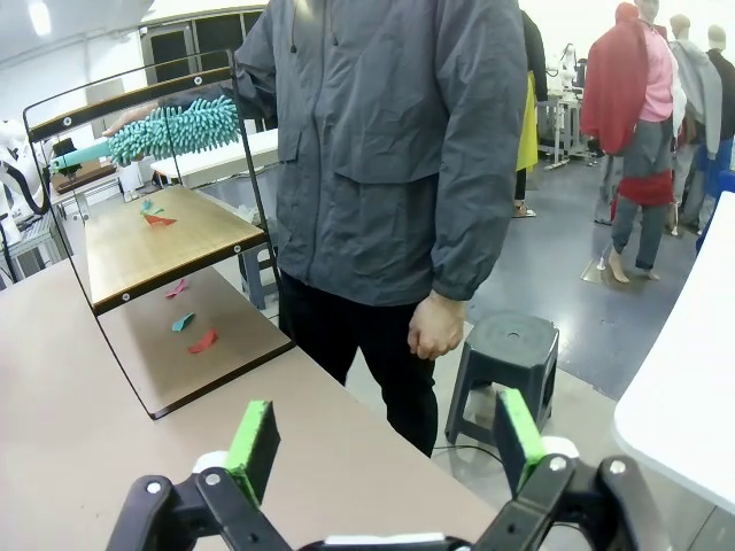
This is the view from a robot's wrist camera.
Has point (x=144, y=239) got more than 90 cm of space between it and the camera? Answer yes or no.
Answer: No
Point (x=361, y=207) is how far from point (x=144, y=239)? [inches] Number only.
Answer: 12.0
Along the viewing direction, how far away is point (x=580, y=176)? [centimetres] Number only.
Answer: 369.6
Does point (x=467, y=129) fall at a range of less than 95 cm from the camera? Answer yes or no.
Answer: Yes
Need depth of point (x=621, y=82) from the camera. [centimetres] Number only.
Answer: 157.1
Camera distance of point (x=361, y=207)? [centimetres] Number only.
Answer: 59.0
